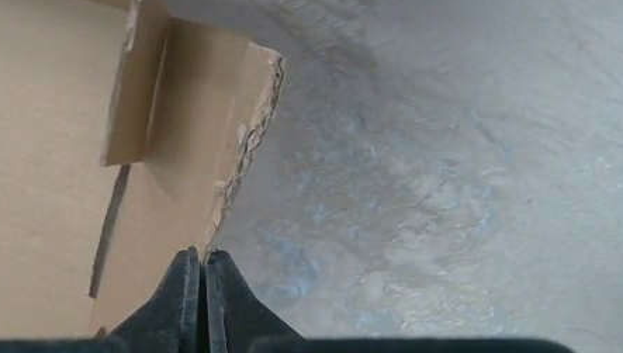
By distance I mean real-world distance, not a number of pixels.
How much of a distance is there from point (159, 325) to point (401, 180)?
6.99 inches

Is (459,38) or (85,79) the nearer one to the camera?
(85,79)

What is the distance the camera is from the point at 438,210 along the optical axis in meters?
0.258

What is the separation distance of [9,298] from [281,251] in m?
0.115

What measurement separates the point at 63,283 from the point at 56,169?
0.154 feet

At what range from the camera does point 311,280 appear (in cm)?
25.7

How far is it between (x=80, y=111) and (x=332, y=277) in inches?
4.82

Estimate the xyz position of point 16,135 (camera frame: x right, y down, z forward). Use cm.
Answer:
(-11.9, -1.6, 23.1)

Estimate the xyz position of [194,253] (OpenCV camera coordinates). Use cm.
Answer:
(-2.6, 1.7, 13.6)

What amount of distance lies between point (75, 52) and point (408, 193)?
14.5 cm

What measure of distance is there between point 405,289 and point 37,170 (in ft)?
0.513

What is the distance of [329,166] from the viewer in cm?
25.7

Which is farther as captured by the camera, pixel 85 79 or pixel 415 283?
pixel 415 283

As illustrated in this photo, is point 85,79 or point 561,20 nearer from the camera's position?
point 85,79

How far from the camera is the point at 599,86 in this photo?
10.17 inches

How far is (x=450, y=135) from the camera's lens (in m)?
0.258

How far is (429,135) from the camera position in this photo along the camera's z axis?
258 millimetres

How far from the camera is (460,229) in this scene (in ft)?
0.846

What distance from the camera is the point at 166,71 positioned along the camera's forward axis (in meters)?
0.203

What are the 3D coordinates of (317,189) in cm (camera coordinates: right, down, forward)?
(0.1, 0.5, 25.7)

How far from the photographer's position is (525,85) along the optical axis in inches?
10.16
